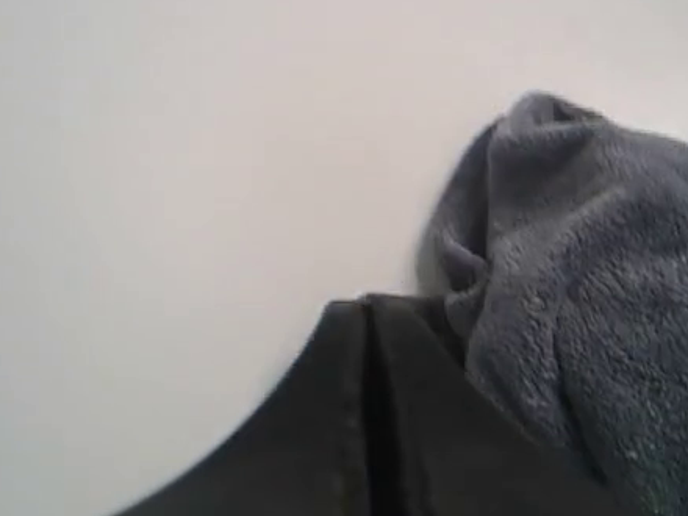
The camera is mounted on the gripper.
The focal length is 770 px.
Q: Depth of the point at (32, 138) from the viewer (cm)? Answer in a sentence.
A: The camera is 46.1 cm from the point at (32, 138).
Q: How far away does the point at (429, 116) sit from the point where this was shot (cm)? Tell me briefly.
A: Looks like 49.1 cm.
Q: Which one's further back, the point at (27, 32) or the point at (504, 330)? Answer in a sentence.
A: My answer is the point at (27, 32).
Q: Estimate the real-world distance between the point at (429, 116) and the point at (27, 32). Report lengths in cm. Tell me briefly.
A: About 27.0 cm, straight-line.
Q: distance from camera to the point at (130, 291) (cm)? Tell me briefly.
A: 41.6 cm from the camera.
